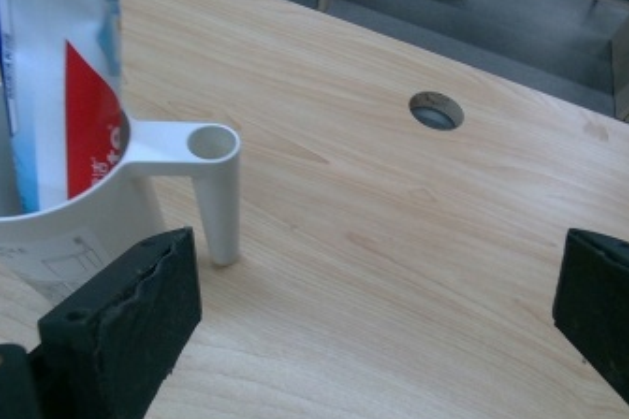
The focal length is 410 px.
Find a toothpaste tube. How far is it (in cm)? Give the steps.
Position in the image: (55, 30)
Edge pixels: (6, 104), (119, 86)
Span in pixels = √((119 − 6)² + (104 − 86)²) = 114 px
Actual span ≈ 4.2 cm
Distance = focal length × actual span / span in pixels = 410 × 4.2 / 114 = 15.1 cm
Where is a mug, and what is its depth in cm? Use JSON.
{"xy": [55, 244], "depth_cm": 15.1}
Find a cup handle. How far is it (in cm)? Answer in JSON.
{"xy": [178, 148], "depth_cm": 16.2}
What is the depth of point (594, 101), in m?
1.47
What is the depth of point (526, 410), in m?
0.22
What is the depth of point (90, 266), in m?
0.17
